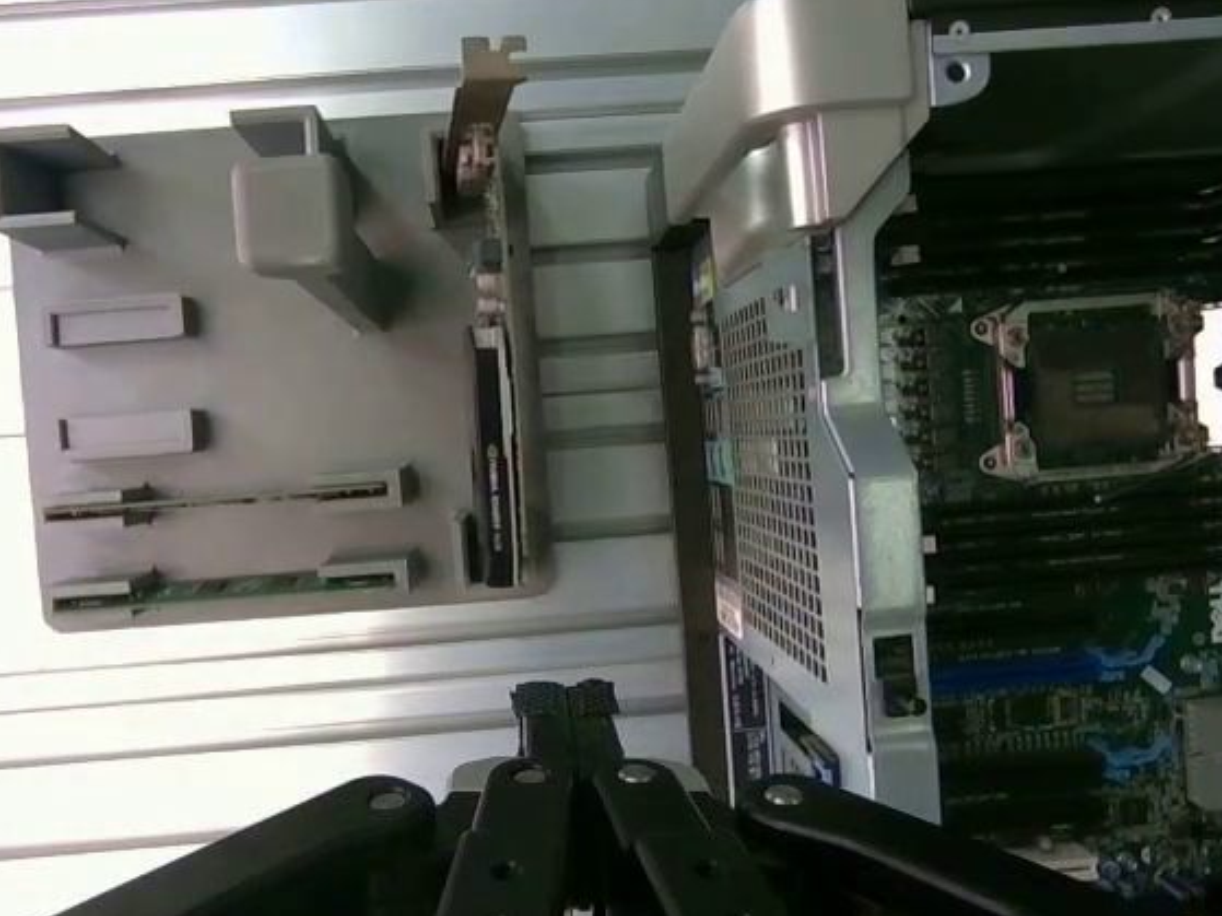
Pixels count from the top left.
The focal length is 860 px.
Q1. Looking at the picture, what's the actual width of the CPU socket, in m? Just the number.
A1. 0.082

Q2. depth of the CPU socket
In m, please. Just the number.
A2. 0.357

